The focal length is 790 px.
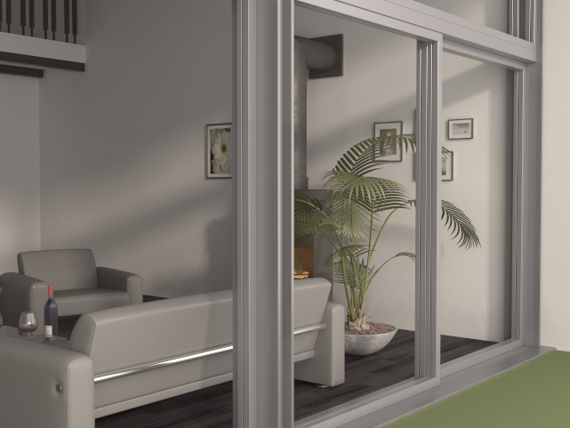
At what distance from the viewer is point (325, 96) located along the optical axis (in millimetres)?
7447

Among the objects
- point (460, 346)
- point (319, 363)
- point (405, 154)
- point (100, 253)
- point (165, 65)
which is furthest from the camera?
point (100, 253)

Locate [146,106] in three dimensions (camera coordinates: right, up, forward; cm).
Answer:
(-160, 124, 905)

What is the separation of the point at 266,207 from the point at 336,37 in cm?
405

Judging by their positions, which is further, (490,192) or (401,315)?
(401,315)

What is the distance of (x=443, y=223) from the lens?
6.72 metres

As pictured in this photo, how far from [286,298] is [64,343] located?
1.37 meters

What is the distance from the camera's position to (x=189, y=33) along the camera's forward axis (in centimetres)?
857

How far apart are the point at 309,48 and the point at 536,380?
3.45 meters

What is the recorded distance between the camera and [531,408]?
14.9 ft

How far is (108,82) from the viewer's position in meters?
9.47

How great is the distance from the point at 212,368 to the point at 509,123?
10.9 feet

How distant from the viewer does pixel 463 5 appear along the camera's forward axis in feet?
21.5

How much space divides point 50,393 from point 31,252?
350 centimetres

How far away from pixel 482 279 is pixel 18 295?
12.3 ft

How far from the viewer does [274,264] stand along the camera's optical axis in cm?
363

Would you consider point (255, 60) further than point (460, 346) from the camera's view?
No

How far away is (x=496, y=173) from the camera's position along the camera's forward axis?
640cm

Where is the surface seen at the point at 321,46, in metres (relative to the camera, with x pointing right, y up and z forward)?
(0.33, 1.52, 7.16)

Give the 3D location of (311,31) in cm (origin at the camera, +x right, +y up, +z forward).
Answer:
(25, 174, 753)

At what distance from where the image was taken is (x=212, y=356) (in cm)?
419

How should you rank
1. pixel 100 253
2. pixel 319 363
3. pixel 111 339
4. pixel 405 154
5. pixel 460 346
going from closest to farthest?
pixel 111 339 → pixel 319 363 → pixel 460 346 → pixel 405 154 → pixel 100 253
